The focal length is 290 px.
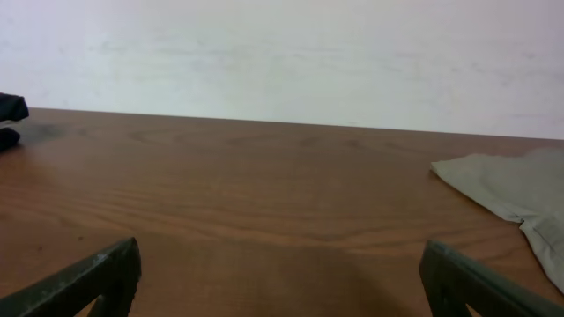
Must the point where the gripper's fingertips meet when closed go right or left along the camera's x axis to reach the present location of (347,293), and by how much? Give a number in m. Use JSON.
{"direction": "right", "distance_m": 0.065}

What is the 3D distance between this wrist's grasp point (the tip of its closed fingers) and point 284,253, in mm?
228

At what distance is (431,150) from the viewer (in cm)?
52.5

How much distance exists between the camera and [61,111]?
0.651 m

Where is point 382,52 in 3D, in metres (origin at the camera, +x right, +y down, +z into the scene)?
(0.192, -0.196, 0.532)

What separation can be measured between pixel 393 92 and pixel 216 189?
0.395 m

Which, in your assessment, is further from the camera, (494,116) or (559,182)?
(494,116)

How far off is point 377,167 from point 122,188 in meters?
0.387

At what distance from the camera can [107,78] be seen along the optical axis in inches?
24.38

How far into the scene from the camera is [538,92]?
536 millimetres

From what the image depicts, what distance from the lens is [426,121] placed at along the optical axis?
588 millimetres

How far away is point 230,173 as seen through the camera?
1.453 ft

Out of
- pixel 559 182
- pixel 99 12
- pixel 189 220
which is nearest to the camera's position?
pixel 189 220

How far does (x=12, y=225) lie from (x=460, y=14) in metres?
0.725

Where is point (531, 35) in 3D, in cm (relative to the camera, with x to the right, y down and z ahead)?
(43.8, -21.1, 49.2)

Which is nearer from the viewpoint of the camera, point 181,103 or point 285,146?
point 285,146

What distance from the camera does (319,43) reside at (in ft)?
1.763

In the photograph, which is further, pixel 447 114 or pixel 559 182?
pixel 447 114

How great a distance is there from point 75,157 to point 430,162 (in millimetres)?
599

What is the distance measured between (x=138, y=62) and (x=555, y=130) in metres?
0.859

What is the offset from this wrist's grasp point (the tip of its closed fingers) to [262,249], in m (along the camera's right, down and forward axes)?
(-0.019, 0.067, 0.220)

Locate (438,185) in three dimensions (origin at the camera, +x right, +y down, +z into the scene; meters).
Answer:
(0.239, 0.042, 0.427)

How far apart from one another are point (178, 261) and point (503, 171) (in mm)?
476

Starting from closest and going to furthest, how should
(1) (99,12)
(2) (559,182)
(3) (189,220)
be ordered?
(3) (189,220) < (2) (559,182) < (1) (99,12)

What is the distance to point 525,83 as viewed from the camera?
1.740ft

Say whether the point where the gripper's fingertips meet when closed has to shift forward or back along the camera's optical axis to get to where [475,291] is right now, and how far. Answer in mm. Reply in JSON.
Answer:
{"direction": "back", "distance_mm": 25}

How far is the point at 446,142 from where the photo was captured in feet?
1.814
